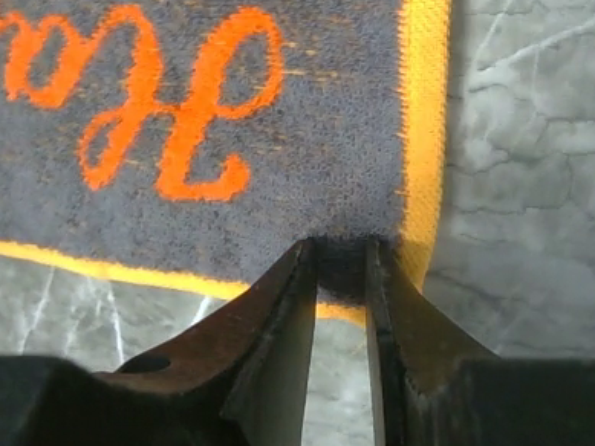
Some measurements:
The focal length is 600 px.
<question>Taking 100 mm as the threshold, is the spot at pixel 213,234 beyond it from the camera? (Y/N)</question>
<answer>Y.</answer>
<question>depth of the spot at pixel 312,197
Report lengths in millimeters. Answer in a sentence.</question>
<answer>The camera is separated from the spot at pixel 312,197 by 147 mm.</answer>
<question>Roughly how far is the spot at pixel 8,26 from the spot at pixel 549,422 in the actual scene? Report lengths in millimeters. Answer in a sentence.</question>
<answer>The straight-line distance between the spot at pixel 8,26 and the spot at pixel 549,422 is 172 mm.</answer>
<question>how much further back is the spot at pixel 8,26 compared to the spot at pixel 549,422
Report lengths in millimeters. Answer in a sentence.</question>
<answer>The depth of the spot at pixel 8,26 exceeds that of the spot at pixel 549,422 by 133 mm.</answer>
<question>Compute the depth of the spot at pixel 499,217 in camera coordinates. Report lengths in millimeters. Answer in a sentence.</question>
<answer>From the look of it, the spot at pixel 499,217 is 135 mm from the camera.</answer>
